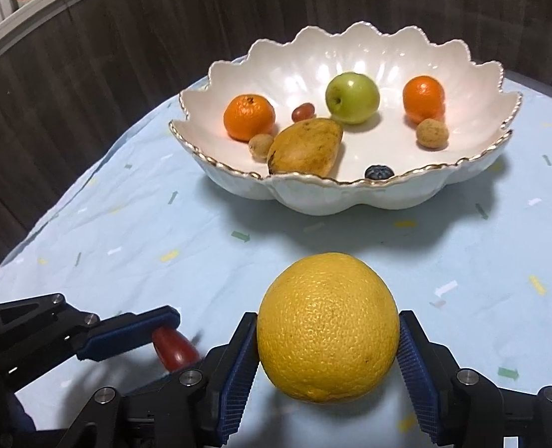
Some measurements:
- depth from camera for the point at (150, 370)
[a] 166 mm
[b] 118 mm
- a
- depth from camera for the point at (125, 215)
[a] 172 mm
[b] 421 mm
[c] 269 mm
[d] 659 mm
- c
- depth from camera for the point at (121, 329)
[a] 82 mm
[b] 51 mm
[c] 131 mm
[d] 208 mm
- c
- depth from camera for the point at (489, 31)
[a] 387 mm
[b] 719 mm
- a
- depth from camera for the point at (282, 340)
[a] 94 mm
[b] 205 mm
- a
